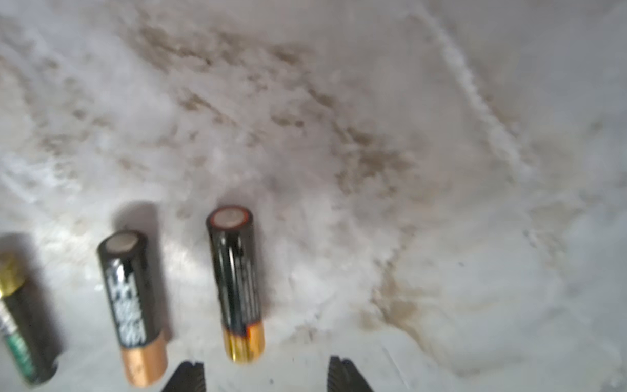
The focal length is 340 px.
* **the spot at pixel (67,380)/the spot at pixel (123,171) farther from lens:** the spot at pixel (67,380)
* **the spot at pixel (519,198) depth estimate:** 5 inches
* **estimated depth of the spot at pixel (96,171):** 4 inches
